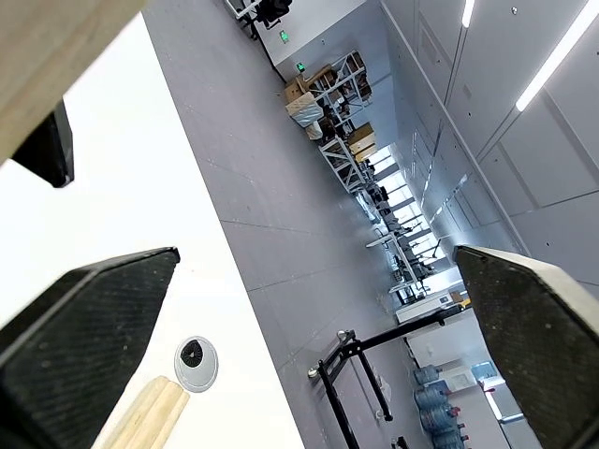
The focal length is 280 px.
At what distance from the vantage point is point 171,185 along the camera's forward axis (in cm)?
41.8

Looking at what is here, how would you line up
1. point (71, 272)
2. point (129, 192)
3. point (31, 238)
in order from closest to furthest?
point (71, 272) → point (31, 238) → point (129, 192)

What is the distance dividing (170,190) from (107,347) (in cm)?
39.1

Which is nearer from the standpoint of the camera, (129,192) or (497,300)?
(497,300)

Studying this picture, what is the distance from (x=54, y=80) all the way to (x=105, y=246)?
0.233 meters

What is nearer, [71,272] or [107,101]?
[71,272]

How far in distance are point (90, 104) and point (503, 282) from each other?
1.512 ft

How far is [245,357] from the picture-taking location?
15.26 inches

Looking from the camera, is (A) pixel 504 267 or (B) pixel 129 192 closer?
(A) pixel 504 267

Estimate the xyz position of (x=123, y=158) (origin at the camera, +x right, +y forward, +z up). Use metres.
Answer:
(-0.236, 0.358, 0.100)

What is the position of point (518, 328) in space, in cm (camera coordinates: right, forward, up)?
(5.0, 6.9, -2.2)

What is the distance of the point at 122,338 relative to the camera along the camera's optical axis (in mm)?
71

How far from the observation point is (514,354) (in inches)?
2.80

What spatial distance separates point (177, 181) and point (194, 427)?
326 mm

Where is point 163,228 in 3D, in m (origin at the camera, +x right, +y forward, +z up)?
(-0.189, 0.364, 0.012)

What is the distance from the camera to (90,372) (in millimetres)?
62

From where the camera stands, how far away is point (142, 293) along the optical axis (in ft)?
0.256

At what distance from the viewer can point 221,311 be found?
0.386 m

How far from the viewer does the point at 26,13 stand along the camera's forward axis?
82 millimetres

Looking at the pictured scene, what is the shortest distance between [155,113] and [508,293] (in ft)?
1.770

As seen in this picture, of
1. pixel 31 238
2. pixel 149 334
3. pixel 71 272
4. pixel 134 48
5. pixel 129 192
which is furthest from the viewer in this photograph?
pixel 134 48

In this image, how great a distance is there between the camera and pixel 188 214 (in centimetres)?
42.0
